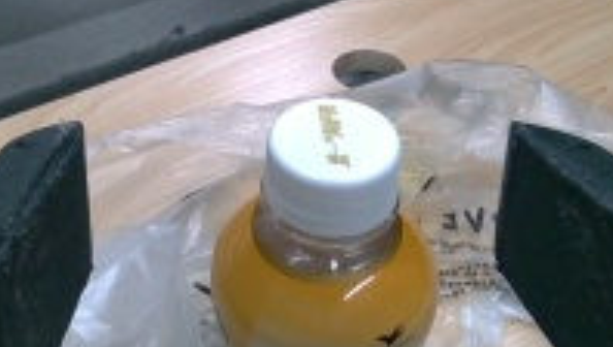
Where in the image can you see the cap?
(329, 162)
